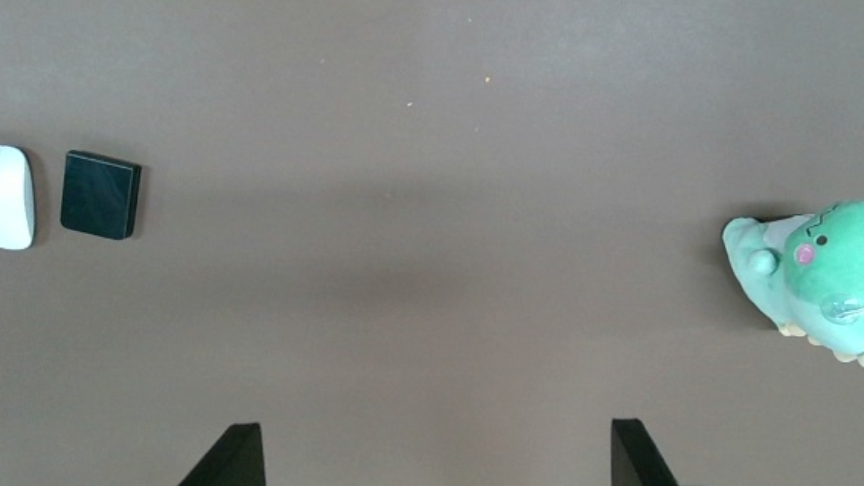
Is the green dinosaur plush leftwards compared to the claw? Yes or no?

no

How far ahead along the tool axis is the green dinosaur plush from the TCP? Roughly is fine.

29 cm

